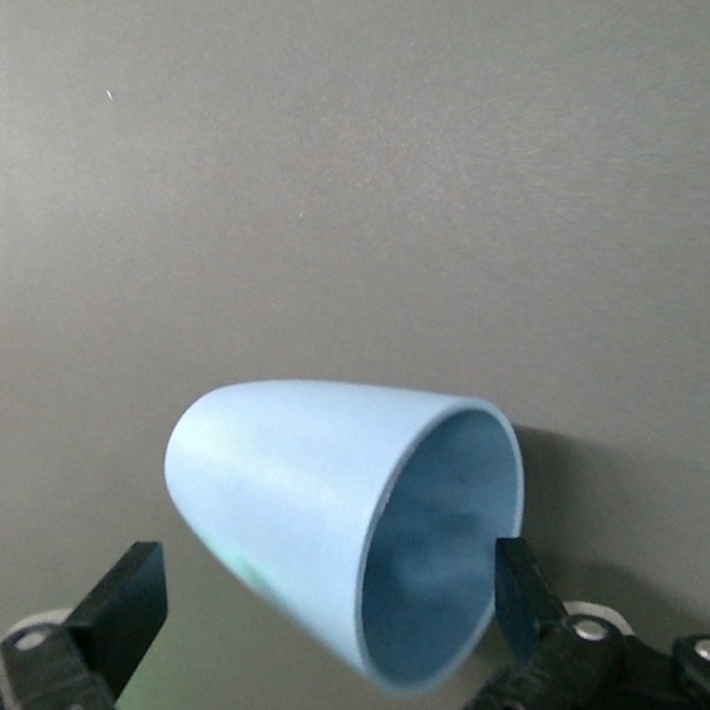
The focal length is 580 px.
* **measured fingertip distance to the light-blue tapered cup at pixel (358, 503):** 0.054 m
